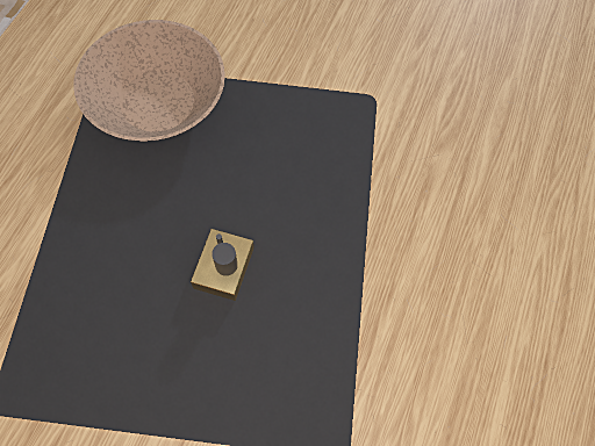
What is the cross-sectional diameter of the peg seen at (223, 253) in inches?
Roughly 0.9 inches.
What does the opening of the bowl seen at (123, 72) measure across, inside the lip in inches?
Roughly 6.3 inches.
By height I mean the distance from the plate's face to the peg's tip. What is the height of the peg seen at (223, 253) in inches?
Roughly 1.3 inches.
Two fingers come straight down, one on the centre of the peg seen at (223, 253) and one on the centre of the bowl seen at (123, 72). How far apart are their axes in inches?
Roughly 9.3 inches.
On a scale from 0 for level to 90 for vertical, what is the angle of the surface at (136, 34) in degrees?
Roughly 53 degrees.
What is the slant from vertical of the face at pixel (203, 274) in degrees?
Roughly 90 degrees.
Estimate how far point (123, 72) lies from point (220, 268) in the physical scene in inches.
Roughly 11.6 inches.
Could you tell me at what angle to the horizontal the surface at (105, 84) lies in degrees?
Roughly 50 degrees.
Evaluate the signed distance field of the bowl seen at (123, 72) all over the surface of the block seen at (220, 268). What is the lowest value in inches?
Roughly 4.3 inches.
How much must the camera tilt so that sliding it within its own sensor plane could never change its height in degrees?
Roughly 24 degrees.
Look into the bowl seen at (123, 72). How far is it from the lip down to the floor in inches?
Roughly 1.8 inches.
